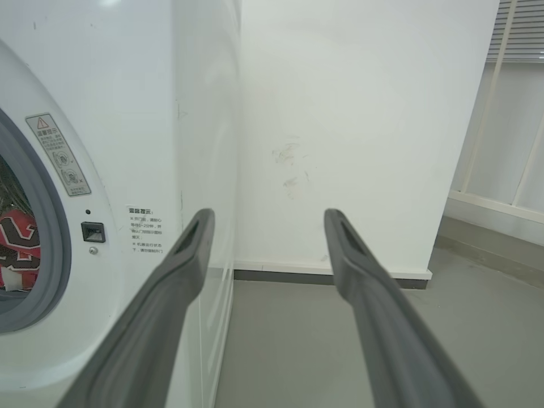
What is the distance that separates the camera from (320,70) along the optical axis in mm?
788

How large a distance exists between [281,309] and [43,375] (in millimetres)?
647

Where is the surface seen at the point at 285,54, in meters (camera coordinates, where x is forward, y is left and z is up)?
(0.772, -0.036, 0.417)

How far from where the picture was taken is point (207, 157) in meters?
0.35

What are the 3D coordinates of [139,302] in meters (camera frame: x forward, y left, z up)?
(0.070, 0.034, -0.025)

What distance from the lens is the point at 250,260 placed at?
1.00m

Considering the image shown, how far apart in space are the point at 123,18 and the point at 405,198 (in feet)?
3.01

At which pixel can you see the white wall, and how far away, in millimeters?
(357, 113), 832 millimeters

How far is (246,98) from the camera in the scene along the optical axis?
81.4 cm

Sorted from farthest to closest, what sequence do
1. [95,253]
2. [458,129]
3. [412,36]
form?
[458,129] > [412,36] > [95,253]

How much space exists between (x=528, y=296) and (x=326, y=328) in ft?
2.81

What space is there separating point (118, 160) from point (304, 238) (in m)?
0.79

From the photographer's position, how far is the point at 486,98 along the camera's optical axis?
4.274 ft

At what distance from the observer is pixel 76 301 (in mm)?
323

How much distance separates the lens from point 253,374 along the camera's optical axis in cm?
67.9

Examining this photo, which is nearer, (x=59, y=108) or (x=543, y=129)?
(x=59, y=108)

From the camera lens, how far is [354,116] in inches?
32.89

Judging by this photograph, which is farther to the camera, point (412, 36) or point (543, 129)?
point (543, 129)
